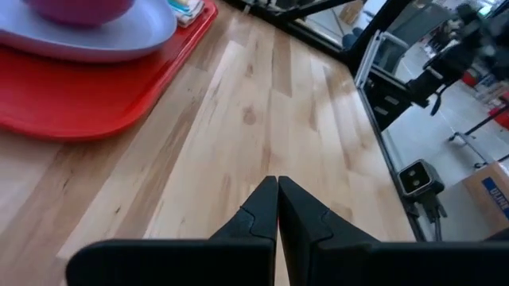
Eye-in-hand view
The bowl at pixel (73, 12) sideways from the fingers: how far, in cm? Left: 19.1cm.
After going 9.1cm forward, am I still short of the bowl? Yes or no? Yes.
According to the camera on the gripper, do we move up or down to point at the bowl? Up.
